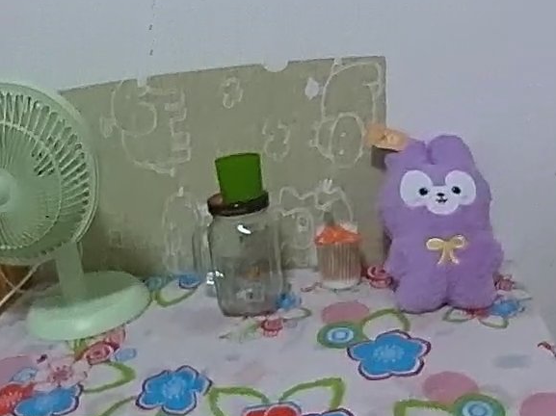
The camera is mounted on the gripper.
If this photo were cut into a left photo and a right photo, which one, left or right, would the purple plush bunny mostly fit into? Right.
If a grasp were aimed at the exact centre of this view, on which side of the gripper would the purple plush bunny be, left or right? Right.
